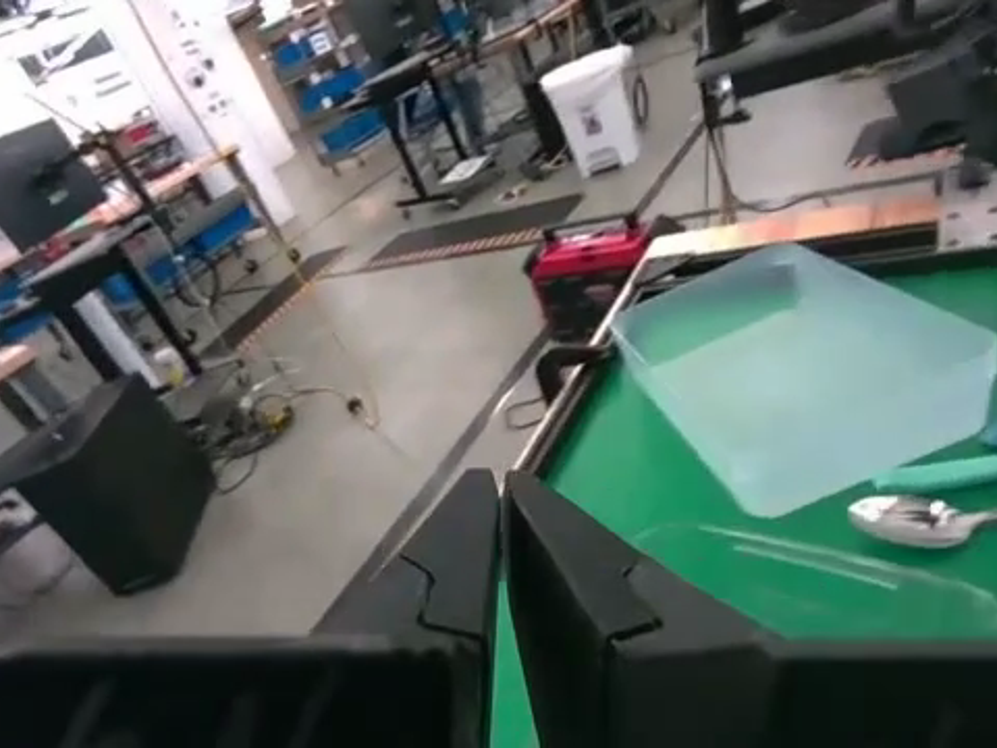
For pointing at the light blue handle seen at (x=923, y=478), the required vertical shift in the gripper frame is down.
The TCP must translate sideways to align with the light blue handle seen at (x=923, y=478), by 29.8 centimetres right.
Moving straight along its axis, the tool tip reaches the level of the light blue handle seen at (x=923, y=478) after 28.2 centimetres.
